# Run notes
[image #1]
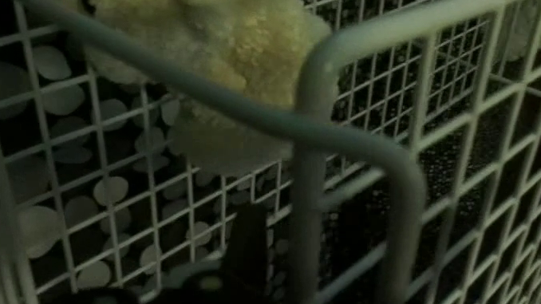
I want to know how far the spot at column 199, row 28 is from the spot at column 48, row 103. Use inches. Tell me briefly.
It comes to 10.4 in.

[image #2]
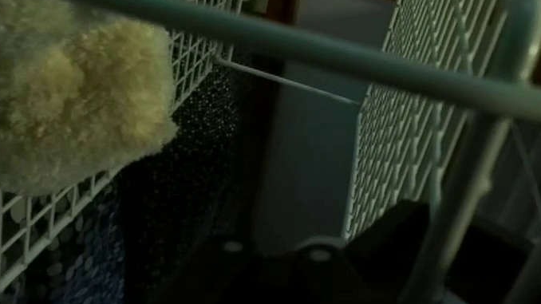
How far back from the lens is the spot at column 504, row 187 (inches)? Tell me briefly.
It's roughly 42.7 in from the lens.

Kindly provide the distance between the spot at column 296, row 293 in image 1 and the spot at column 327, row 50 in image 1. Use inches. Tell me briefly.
Roughly 2.1 in in a straight line.

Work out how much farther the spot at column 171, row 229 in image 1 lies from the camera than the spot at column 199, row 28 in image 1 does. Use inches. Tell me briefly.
14.6 in farther.

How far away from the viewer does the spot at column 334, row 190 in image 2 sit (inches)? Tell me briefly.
Maybe 61.3 in.

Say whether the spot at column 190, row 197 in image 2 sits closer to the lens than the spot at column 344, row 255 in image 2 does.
No.

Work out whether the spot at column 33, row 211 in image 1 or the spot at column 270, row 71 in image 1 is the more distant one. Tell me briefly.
The spot at column 33, row 211 in image 1 is further.

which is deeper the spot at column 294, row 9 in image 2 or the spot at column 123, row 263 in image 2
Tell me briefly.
The spot at column 294, row 9 in image 2 lies farther out.

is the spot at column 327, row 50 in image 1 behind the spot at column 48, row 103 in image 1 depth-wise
No.

